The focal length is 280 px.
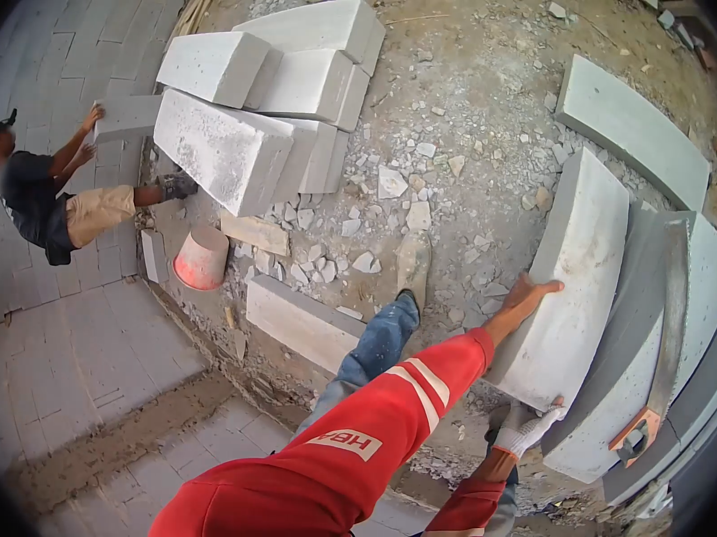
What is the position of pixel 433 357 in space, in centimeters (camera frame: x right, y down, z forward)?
(10.2, 12.1, 35.0)

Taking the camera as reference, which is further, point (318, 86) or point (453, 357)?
point (318, 86)

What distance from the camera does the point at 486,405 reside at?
83.3 cm

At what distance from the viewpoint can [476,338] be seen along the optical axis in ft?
1.239

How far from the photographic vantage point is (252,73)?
53.2 cm

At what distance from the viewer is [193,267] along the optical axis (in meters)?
1.060

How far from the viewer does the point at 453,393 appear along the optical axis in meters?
0.335

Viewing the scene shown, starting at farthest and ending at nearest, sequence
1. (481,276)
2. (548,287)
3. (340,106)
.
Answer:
(481,276)
(340,106)
(548,287)

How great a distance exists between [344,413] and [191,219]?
149.4 centimetres

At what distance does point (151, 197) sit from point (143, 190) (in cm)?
6.6

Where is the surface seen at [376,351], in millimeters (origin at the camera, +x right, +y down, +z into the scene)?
(41, 193, 615)

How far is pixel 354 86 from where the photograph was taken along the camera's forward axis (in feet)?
2.216

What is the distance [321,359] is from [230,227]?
734 millimetres

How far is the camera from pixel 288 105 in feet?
2.102

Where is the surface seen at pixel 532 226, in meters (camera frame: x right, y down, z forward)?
(0.505, -0.116, 0.675)

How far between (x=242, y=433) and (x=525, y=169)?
1.547 metres

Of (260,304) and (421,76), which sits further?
(260,304)

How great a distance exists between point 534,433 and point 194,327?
1817mm

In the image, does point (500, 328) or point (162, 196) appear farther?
point (162, 196)

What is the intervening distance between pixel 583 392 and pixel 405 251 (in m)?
0.621

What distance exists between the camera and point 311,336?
96.5cm

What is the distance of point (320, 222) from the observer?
3.109 ft

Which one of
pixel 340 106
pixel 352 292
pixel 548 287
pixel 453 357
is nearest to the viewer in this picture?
pixel 453 357
